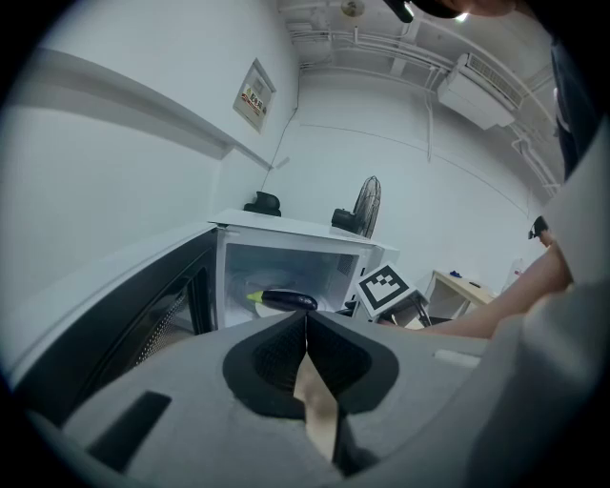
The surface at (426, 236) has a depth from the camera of 144 centimetres.
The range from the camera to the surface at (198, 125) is 65 centimetres.
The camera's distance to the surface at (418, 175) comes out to 136 centimetres.
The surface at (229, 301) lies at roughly 31 centimetres from the camera.
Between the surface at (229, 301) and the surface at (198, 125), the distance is 107 centimetres.
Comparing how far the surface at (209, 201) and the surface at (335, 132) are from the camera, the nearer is the surface at (209, 201).
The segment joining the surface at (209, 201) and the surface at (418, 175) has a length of 219 centimetres.
